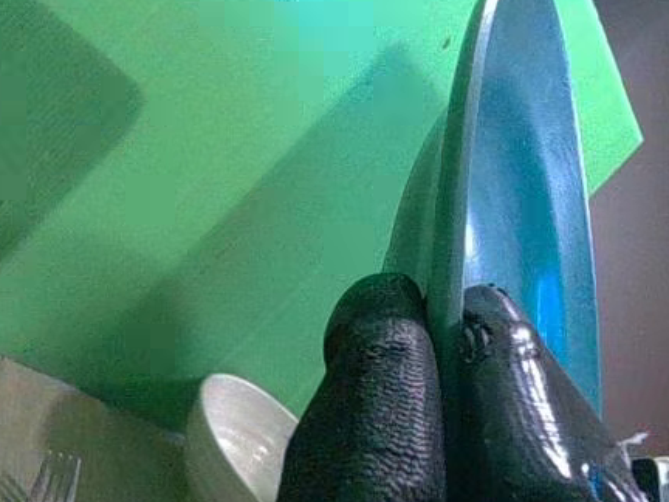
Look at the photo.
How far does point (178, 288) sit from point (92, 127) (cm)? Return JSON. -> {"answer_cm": 12.9}
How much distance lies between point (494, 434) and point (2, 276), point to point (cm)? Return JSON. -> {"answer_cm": 39.0}
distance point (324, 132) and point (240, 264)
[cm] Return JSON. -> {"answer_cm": 11.2}
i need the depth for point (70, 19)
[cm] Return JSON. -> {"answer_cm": 33.5}
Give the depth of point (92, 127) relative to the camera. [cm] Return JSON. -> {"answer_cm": 36.9}
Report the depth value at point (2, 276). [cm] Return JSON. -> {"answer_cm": 39.0}
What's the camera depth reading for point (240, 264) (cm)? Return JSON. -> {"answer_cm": 46.2}
